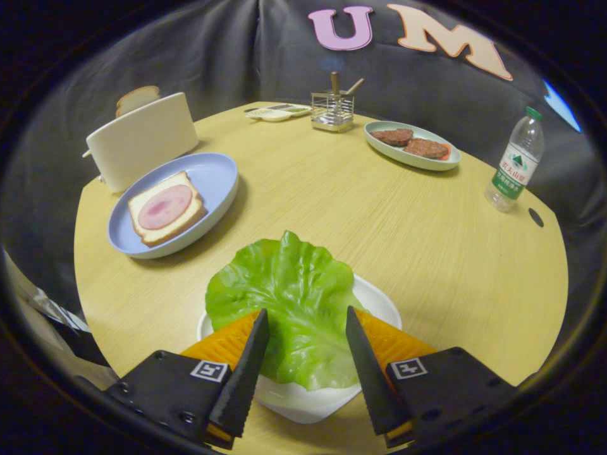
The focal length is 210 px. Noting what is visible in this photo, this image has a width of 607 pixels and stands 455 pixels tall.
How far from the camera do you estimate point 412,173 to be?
1.001ft

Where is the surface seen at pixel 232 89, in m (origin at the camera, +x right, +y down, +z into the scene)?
(-0.333, -0.736, 0.709)

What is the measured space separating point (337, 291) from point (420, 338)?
9.8cm

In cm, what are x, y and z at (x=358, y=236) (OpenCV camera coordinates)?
(6.0, 1.1, 22.3)

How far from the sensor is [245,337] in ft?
0.335

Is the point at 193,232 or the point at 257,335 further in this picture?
the point at 193,232

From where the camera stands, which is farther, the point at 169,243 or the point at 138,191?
the point at 138,191

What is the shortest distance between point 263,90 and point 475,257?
1.066 meters

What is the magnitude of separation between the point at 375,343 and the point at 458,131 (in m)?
0.685

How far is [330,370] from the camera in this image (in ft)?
0.353

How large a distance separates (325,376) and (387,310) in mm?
82

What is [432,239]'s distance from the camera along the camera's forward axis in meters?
0.212

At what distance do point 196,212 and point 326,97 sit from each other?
1.195 ft

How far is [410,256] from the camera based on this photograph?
0.652 feet

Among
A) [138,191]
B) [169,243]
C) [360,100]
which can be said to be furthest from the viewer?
[360,100]

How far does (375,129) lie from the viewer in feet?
1.311

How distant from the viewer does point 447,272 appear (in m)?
0.180

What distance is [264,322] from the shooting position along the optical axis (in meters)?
0.125

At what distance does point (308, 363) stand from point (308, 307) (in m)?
0.049

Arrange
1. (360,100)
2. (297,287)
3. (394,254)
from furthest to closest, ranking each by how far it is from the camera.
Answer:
(360,100), (394,254), (297,287)

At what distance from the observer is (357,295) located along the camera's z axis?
167mm

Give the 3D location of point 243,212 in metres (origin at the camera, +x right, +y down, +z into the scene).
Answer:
(-0.075, -0.022, 0.254)
